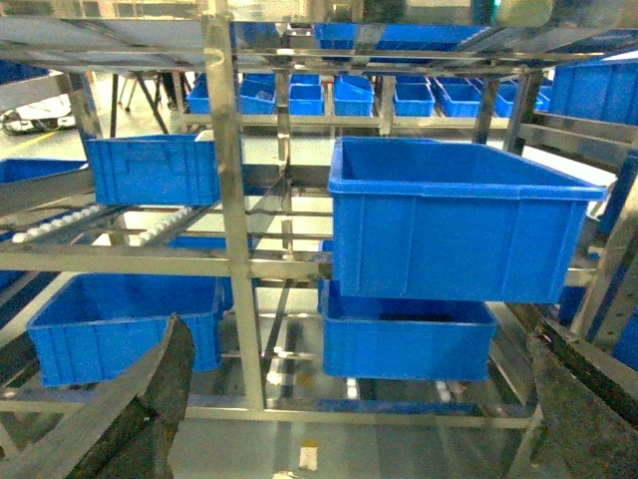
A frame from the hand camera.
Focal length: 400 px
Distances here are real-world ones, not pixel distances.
(1) I'd like to know the distance between the spot at pixel (248,367) and the spot at pixel (575,111).
Solution: 113.9 cm.
(2) Determine whether the spot at pixel (575,111) is positioned farther from the camera than the spot at pixel (586,192).
Solution: Yes.
(3) In the actual world, the spot at pixel (586,192) is how far from the spot at pixel (59,190)?
Solution: 131.7 cm.
(4) camera to the spot at pixel (459,459) distance pls
Solution: 111.9 cm.
(5) how far away is the spot at pixel (459,459) from the spot at pixel (251,316)
Solution: 75.6 cm.
